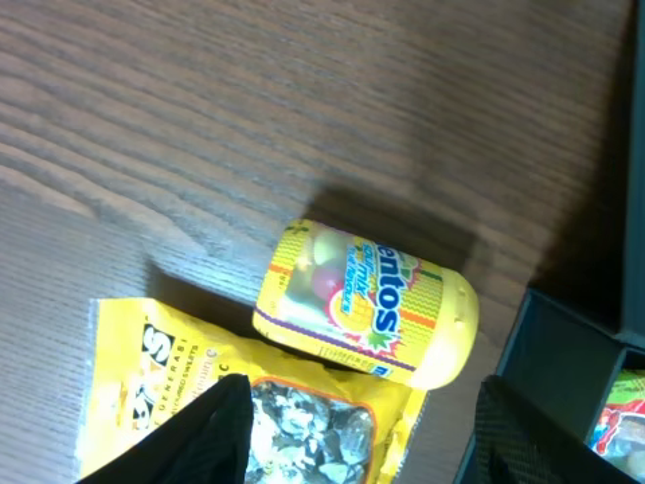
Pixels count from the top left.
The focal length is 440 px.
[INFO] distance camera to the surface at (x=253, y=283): 0.237 m
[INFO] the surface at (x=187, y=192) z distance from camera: 0.233 m
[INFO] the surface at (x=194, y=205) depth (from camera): 0.233 m
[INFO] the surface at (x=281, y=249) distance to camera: 0.186 m
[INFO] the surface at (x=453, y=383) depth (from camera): 0.239 m
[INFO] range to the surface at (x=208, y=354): 0.215 m
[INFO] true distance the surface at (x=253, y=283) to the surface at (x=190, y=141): 0.080 m
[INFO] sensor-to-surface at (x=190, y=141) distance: 0.229 m
